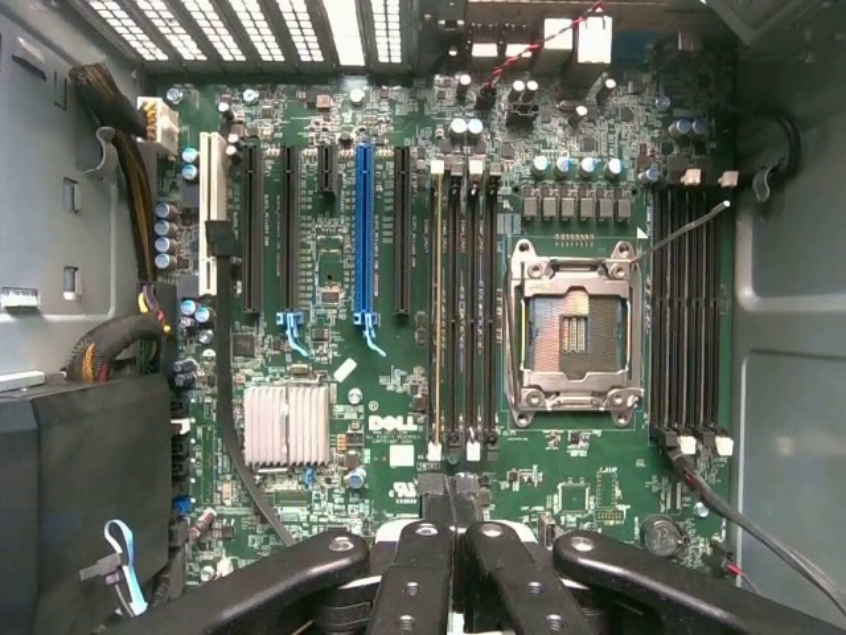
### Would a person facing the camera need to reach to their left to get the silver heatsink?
No

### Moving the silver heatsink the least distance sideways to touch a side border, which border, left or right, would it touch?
Left

